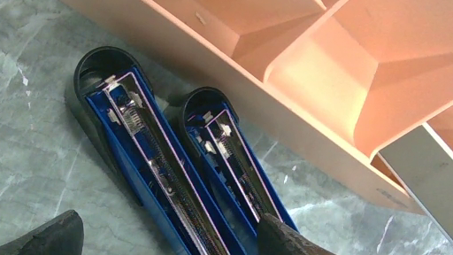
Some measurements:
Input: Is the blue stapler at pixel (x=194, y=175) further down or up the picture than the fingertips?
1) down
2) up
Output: 2
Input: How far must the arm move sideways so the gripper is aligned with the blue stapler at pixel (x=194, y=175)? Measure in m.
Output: Right 0.010 metres.
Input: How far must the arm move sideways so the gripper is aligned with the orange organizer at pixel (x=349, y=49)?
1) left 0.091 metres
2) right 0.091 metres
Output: 2
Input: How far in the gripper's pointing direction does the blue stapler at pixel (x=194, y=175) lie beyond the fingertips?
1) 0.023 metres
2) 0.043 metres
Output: 1
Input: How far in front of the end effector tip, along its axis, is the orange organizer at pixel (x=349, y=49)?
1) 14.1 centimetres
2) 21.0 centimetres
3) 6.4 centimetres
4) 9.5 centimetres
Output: 4
